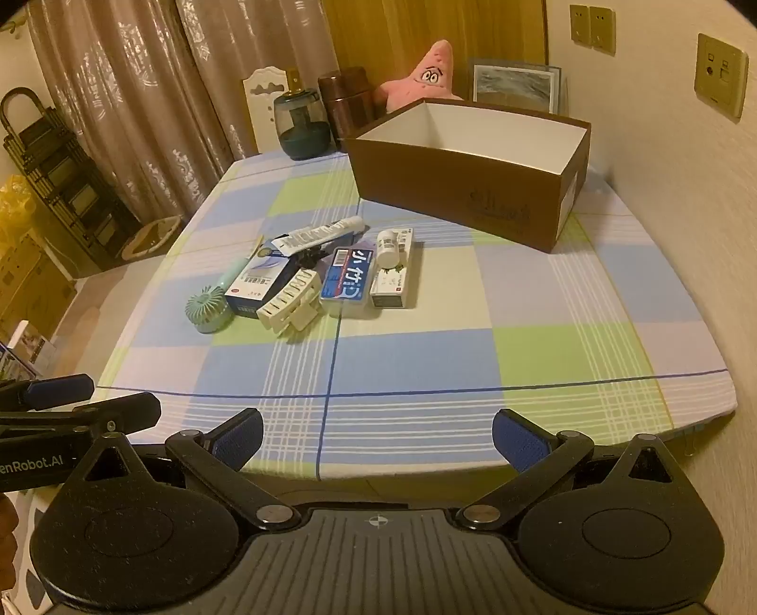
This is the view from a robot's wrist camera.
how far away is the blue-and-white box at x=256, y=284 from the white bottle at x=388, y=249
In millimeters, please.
172 millimeters
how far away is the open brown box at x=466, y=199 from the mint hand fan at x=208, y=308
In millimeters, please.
374 millimeters
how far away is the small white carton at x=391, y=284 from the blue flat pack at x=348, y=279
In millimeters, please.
49 millimeters
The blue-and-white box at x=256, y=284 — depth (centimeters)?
42.7 centimeters
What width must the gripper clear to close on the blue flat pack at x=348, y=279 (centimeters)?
5.4 centimeters
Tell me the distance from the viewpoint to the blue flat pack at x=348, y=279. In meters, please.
0.403 meters
